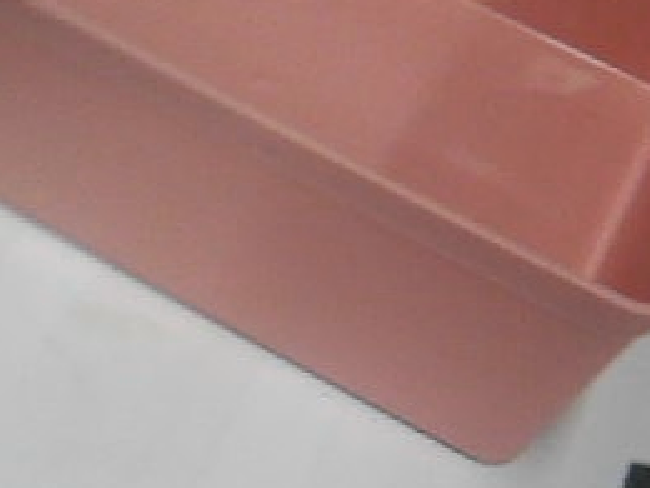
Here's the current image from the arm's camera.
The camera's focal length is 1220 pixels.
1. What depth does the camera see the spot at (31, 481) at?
~14.1 in.
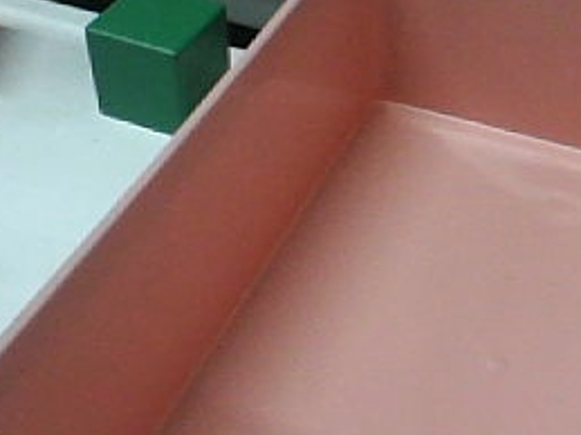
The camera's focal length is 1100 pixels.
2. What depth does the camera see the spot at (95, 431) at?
~14.5 in.
